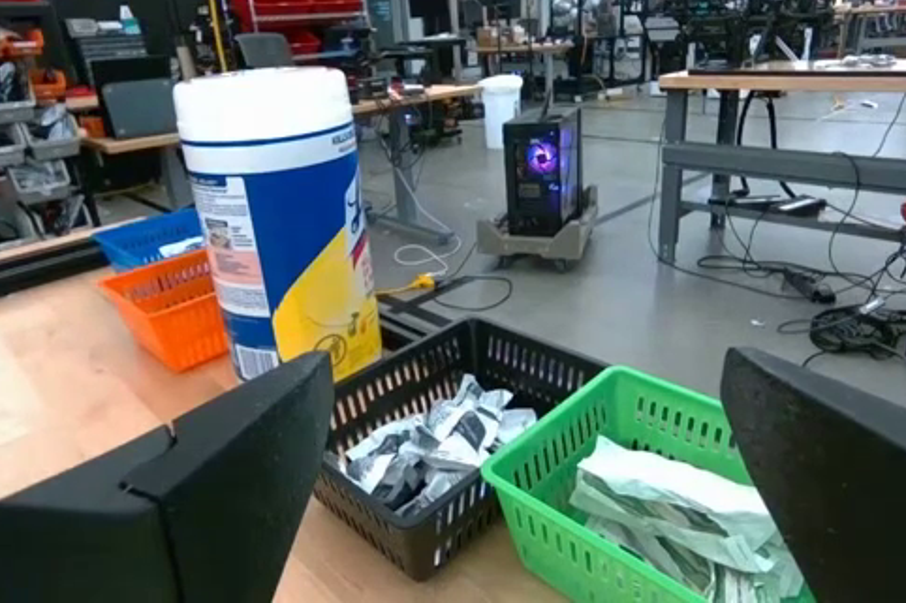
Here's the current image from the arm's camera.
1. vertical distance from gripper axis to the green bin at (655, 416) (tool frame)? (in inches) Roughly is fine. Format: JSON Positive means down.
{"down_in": 5}
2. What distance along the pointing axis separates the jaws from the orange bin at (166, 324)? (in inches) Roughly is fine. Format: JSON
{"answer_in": 12}
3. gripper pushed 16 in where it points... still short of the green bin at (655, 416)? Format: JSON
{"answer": false}
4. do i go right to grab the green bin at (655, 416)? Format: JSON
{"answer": true}
